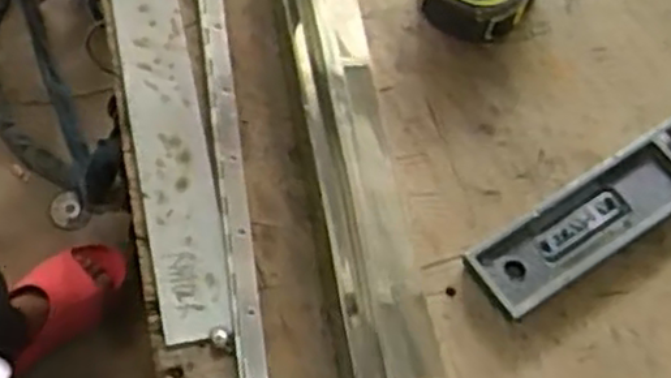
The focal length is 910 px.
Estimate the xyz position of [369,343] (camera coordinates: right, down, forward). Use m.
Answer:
(0.019, 0.089, 0.540)

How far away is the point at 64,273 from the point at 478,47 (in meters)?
0.791

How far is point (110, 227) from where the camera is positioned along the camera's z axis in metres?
1.325

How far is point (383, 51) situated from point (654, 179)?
0.187 m

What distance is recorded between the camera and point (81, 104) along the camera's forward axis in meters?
1.403

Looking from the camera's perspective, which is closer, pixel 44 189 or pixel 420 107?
pixel 420 107

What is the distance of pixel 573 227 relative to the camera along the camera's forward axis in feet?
1.872

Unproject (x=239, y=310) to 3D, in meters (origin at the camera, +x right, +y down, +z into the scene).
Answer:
(-0.056, 0.071, 0.536)

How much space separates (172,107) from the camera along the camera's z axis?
59.0cm

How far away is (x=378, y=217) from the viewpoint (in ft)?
1.868

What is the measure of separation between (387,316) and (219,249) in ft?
0.350

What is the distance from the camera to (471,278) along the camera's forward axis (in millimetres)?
559

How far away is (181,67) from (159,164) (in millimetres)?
73

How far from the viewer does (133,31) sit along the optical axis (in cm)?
61.6

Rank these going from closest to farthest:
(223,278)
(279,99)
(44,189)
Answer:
(223,278) < (279,99) < (44,189)

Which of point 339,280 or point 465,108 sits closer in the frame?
point 339,280

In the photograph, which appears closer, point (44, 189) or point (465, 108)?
point (465, 108)

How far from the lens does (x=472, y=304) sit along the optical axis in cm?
55.5

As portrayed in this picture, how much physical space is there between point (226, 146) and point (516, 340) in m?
0.208

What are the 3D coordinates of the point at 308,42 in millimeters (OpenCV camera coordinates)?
(-19, -100, 622)

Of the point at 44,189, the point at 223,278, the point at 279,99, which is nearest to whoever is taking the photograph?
the point at 223,278

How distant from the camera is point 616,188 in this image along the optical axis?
1.915 ft

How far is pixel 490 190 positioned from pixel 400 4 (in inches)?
5.75
